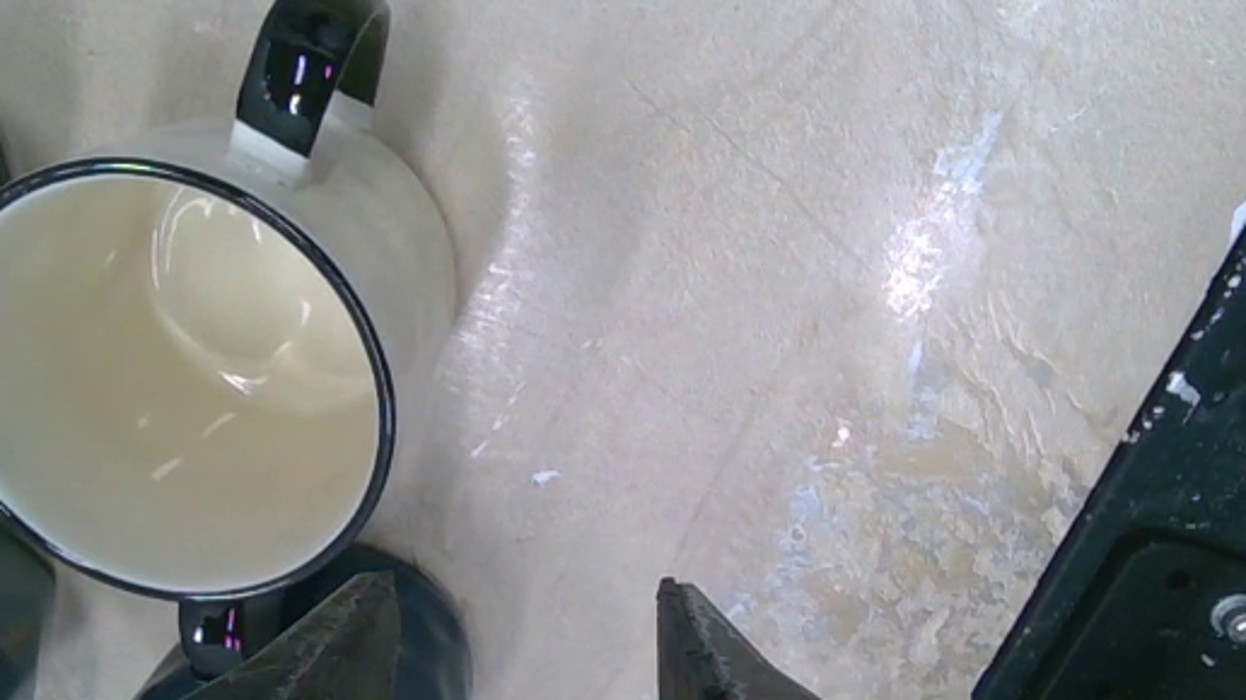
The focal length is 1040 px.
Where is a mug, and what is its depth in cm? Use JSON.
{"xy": [191, 310], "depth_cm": 27.2}
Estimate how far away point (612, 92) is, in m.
0.243
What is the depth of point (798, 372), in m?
0.271
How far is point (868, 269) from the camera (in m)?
0.257
